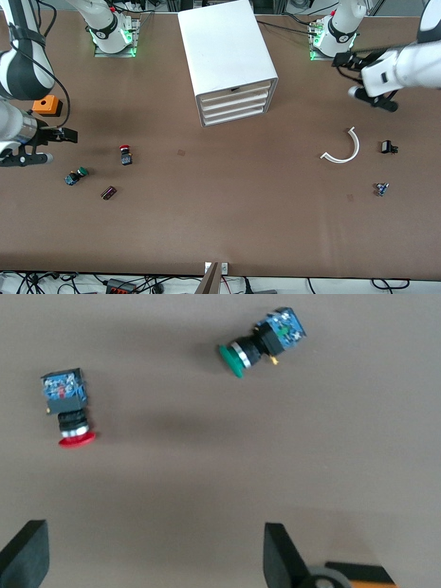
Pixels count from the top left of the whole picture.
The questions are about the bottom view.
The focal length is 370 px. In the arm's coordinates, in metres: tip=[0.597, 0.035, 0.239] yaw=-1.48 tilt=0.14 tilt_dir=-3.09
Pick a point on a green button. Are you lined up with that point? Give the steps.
Green button: at (262, 342)
Going straight down, the gripper lands at: (172, 395)
Offset right in the picture ≈ 0.089 m
Offset up in the picture ≈ 0.058 m
Picture right, in the arm's axes = (cos(yaw), sin(yaw)) = (cos(-1.48), sin(-1.48)) = (0.091, -0.996)
Picture up, in the arm's axes = (-sin(yaw), cos(yaw)) = (0.996, 0.091)
Move = offset right × picture right + offset up × picture up = 0.089 × (0.091, -0.996) + 0.058 × (0.996, 0.091) = (0.066, -0.083) m
Goal = tip + move = (0.597, 0.035) + (0.066, -0.083) = (0.663, -0.048) m
Distance to move = √(0.066² + (-0.083)²) = 0.106 m
Lined up (within 0.02 m)? 0.106 ≥ 0.02, so no
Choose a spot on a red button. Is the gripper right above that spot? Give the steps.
Red button: at (66, 410)
Going straight down, the gripper lands at: (172, 395)
Offset right in the picture ≈ -0.107 m
Offset up in the picture ≈ -0.007 m
Picture right, in the arm's axes = (cos(yaw), sin(yaw)) = (cos(-1.48), sin(-1.48)) = (0.091, -0.996)
Picture up, in the arm's axes = (-sin(yaw), cos(yaw)) = (0.996, 0.091)
Move = offset right × picture right + offset up × picture up = -0.107 × (0.091, -0.996) + (-0.007) × (0.996, 0.091) = (-0.017, 0.106) m
Goal = tip + move = (0.597, 0.035) + (-0.017, 0.106) = (0.580, 0.141) m
Distance to move = √((-0.017)² + 0.106²) = 0.107 m
Lined up (within 0.02 m)? 0.107 ≥ 0.02, so no
